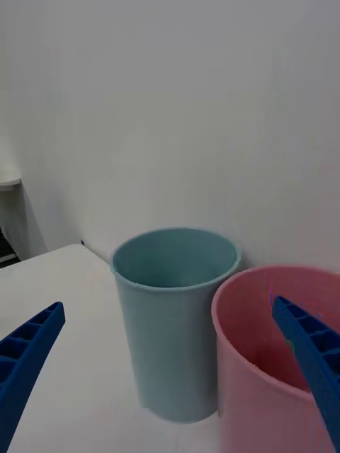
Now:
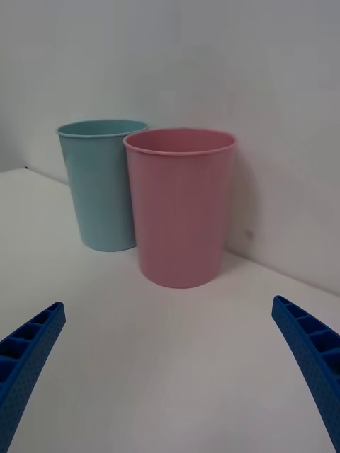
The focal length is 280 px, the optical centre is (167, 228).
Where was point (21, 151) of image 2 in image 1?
[77, 227]
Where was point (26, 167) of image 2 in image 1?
[82, 242]
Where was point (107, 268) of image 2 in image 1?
out of view
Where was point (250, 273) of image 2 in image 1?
out of view
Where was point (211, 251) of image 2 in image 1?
out of view
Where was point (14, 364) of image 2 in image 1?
on the gripper
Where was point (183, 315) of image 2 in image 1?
out of view
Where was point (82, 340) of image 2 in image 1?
out of view
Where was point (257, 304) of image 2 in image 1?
out of view
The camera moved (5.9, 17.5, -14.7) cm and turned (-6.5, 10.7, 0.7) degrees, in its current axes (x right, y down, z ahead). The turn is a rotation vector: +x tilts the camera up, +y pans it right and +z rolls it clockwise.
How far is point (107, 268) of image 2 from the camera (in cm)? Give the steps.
Match in image 1: out of view, so can't triangulate
Depth ≈ 49.9 cm
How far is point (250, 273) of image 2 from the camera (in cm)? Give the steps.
Match in image 1: out of view, so can't triangulate
Depth ≈ 48.2 cm
